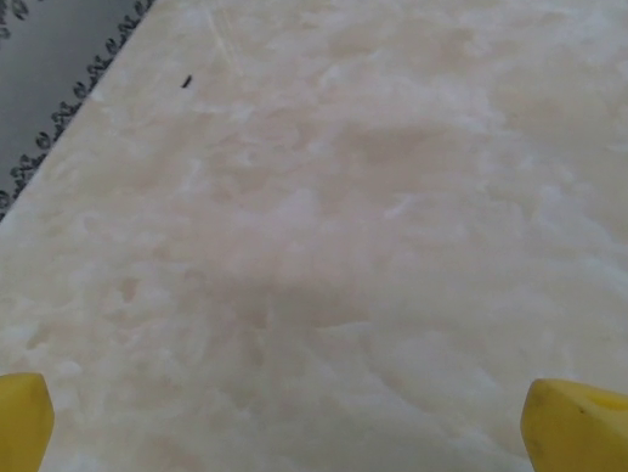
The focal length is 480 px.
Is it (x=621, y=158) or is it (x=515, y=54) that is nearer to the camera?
(x=621, y=158)

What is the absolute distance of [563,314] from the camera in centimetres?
18.5

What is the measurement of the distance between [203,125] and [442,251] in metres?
0.159

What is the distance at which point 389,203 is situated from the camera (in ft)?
0.743

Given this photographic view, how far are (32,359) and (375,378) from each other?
0.162 m

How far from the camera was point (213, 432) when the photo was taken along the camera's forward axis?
0.610 feet

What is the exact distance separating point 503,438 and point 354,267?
86 mm

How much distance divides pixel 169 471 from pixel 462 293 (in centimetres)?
13.4

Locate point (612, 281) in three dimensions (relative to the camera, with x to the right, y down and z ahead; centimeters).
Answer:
(11.3, 1.7, 18.8)

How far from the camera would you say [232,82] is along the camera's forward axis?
299 mm

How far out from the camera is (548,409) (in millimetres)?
90

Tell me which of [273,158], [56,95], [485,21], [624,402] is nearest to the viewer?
[624,402]

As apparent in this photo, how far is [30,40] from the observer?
345 millimetres

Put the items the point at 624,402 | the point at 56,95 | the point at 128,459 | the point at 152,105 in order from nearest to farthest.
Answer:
the point at 624,402
the point at 128,459
the point at 152,105
the point at 56,95

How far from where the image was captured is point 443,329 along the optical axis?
190mm

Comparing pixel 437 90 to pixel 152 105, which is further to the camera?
pixel 152 105

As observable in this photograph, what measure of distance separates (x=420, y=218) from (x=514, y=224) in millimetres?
39

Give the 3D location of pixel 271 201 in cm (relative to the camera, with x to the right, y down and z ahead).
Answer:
(-2.2, -1.8, 24.1)

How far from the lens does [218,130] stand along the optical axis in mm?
277

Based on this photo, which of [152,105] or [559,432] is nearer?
[559,432]

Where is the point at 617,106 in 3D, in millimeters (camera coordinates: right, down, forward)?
(142, -61, 231)

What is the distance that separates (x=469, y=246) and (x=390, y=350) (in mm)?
57

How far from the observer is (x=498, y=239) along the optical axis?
0.677 ft
